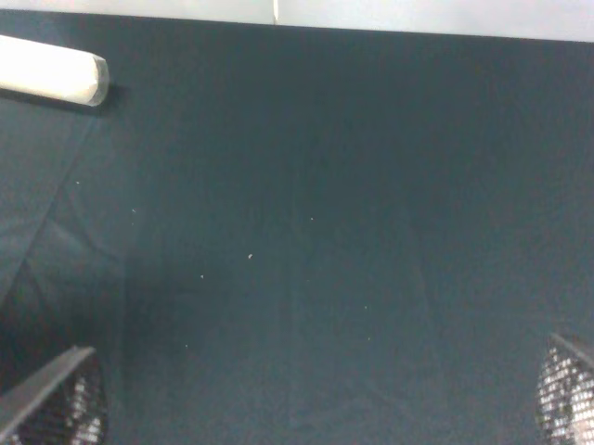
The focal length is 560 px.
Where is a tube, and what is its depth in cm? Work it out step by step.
Location: (51, 79)
Opposite edges: (47, 97), (57, 46)
Apparent size = √((57 - 47)² + (97 - 46)²) = 52 px
Real size ≈ 4.9 cm
Depth = focal length × real size / apparent size = 560 × 4.9 / 52 = 52.8 cm
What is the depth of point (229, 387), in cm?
37.9
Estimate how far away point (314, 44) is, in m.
0.62
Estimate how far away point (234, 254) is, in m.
0.45
